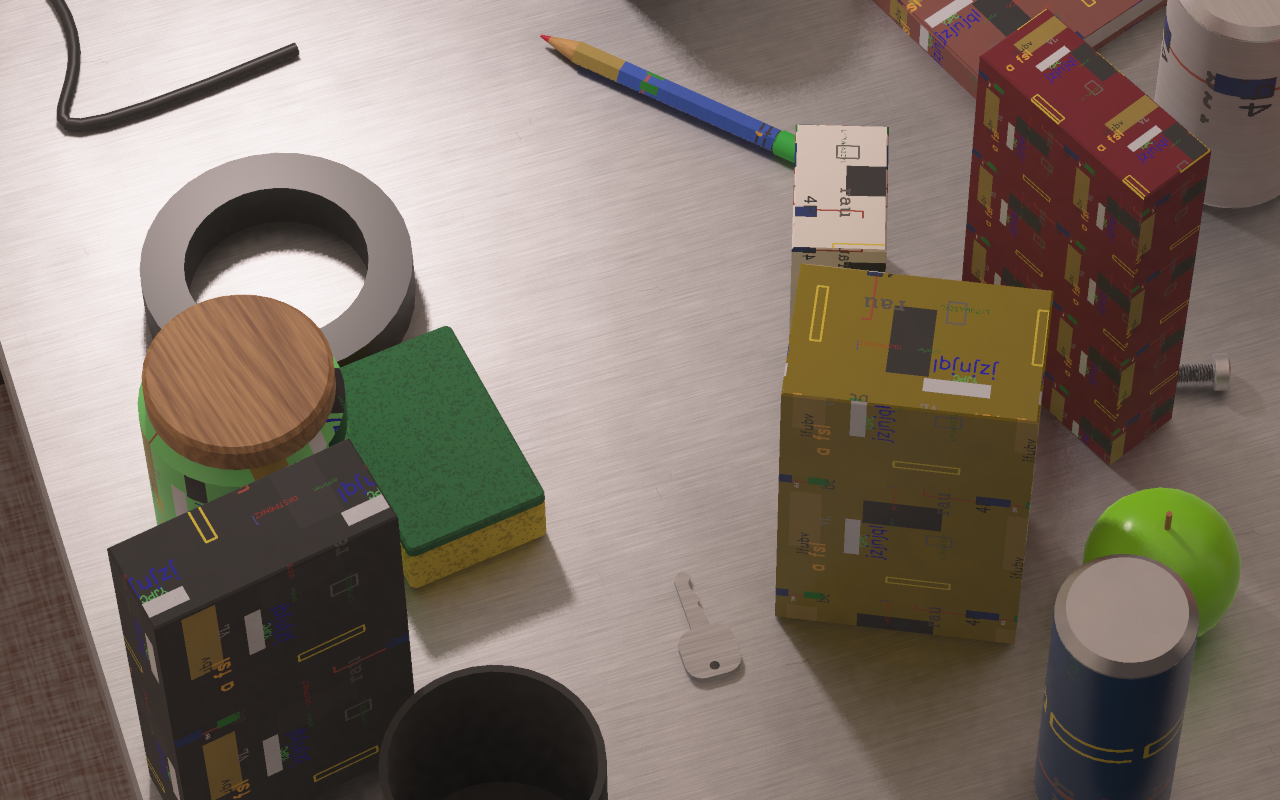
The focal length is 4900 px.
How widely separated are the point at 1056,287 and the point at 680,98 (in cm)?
22.4

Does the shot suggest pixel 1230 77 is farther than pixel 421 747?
Yes

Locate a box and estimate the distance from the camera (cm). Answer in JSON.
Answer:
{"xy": [268, 634], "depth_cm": 179.2}

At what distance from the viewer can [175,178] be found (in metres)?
2.069

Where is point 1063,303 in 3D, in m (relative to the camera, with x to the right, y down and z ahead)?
(0.167, -0.038, 1.933)

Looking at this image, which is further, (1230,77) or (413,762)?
(1230,77)

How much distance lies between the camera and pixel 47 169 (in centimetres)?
207.2

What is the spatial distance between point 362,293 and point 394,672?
0.208 metres

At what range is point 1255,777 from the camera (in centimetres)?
190.5

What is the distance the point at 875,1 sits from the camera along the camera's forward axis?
6.943ft

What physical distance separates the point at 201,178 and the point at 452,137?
0.112m

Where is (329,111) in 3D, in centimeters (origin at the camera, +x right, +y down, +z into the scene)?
(-13.2, -12.3, 208.8)

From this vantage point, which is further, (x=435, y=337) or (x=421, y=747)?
(x=435, y=337)

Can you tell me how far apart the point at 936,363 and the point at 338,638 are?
244 mm

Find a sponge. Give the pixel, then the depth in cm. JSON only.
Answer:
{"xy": [441, 456], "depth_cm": 195.4}

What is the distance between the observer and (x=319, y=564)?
69.78 inches

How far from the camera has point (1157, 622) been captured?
1.788 meters

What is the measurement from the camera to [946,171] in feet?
6.783

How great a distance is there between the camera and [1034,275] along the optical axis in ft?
6.363
